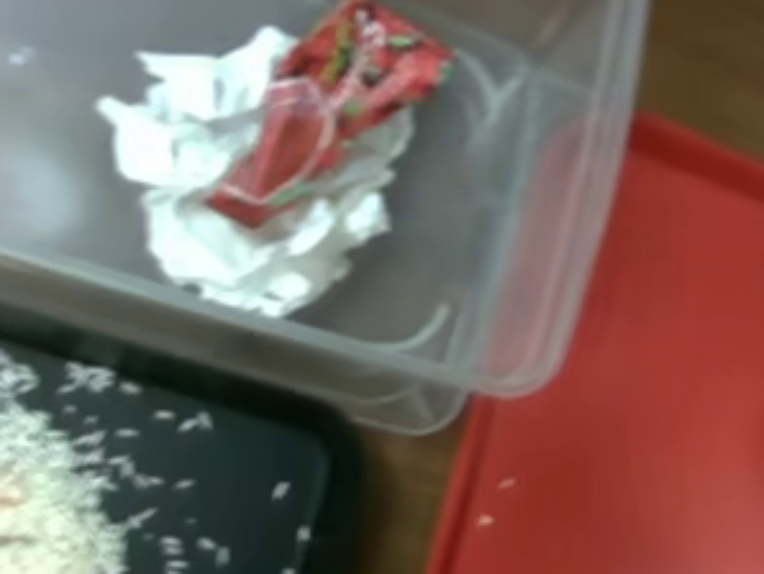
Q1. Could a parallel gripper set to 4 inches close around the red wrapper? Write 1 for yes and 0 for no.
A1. 1

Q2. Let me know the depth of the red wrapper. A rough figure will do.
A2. 14 inches

